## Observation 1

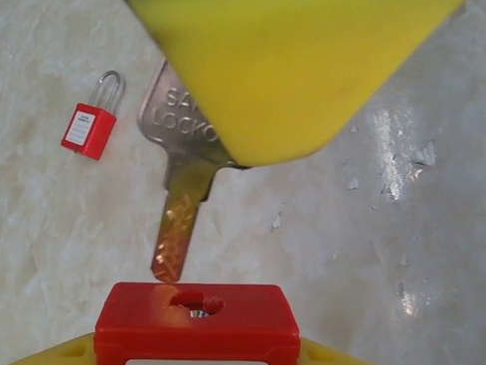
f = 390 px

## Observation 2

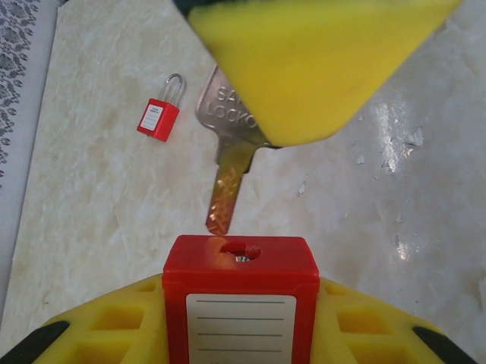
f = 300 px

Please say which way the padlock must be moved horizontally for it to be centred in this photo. Right
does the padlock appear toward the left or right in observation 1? Left
